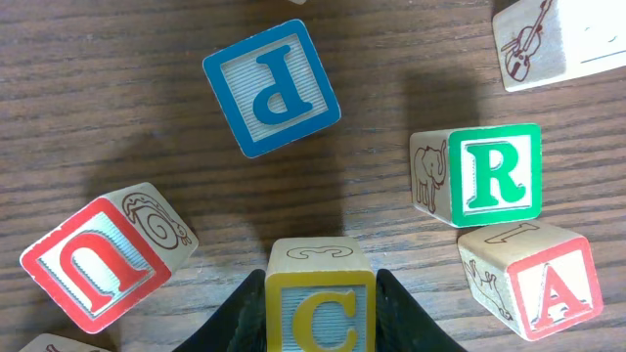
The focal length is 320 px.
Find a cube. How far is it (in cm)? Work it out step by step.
Position in the image: (474, 164)
Edges: (473, 128), (480, 224)
Size in pixels = √((480 - 473)² + (224 - 128)²) = 96 px
Real size ≈ 2.9 cm
Depth = focal length × real size / size in pixels = 320 × 2.9 / 96 = 9.7 cm
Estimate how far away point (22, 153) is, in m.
0.109
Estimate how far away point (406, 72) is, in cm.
12.0
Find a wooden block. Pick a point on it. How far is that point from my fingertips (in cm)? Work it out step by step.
Where the fingertips would meet: at (312, 288), depth ≈ 9.5 cm
Wooden block: at (320, 274), depth ≈ 8.2 cm
Ahead = object depth - fingertip depth = 8.2 - 9.5 = -1.3 cm
Right of the fingertips ≈ 0.2 cm
Down from the fingertips ≈ -0.8 cm
Distance = √(ahead² + right² + down²) = √((-1.3)² + 0.2² + (-0.8)²) = 1.5 cm
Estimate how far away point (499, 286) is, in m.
0.107
